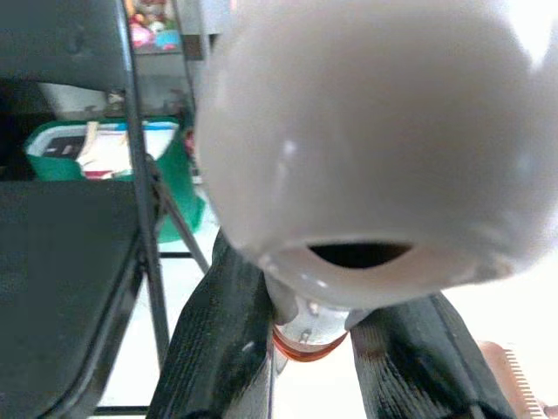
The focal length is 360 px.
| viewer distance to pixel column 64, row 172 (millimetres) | 875 |
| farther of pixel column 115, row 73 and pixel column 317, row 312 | pixel column 115, row 73 |
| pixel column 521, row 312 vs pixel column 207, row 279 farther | pixel column 521, row 312 |
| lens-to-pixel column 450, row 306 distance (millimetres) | 67 |
